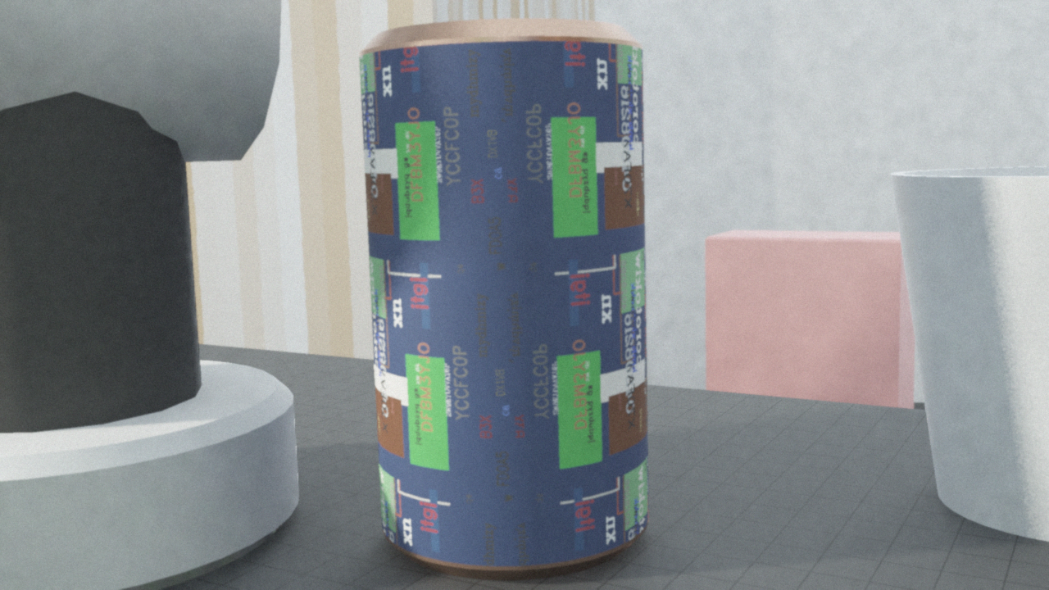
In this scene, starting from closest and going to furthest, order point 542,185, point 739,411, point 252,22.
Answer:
point 542,185 → point 252,22 → point 739,411

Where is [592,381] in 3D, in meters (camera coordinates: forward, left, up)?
(0.230, -0.015, -0.019)

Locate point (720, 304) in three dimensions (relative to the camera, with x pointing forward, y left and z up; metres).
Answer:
(1.701, -0.318, -0.015)

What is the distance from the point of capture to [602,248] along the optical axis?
22.8 centimetres

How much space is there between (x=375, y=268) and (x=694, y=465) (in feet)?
0.42

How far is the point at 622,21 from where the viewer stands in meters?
3.39

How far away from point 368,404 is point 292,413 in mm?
129

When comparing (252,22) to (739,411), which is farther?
(739,411)

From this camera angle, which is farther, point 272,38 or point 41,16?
point 272,38

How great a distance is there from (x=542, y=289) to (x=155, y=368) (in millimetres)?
99

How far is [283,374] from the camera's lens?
0.46 m

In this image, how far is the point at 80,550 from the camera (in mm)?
221

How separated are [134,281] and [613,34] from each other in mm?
124

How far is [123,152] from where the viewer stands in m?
0.24

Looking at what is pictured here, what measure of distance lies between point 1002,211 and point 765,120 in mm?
3303

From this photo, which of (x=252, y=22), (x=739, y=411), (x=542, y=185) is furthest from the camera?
(x=739, y=411)

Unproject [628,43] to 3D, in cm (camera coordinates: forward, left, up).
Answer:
(23.0, -2.3, 5.5)

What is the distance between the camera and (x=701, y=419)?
1.208 feet

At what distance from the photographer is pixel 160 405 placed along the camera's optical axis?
25.4 centimetres

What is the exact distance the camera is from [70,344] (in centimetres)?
23.8

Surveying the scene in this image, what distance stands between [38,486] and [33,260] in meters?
0.05

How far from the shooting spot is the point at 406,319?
0.23m
